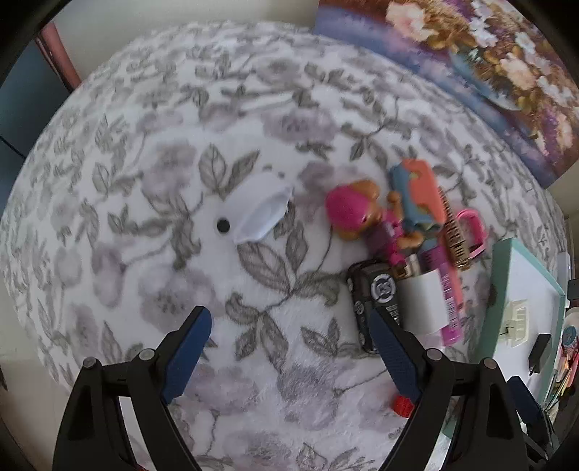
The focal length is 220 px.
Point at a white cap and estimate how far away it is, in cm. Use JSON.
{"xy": [256, 205], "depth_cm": 12.9}
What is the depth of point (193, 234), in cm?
16.9
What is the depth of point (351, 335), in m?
0.158
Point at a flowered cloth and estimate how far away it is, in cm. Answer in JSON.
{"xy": [111, 244], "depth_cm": 16.2}
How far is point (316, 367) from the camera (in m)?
0.152
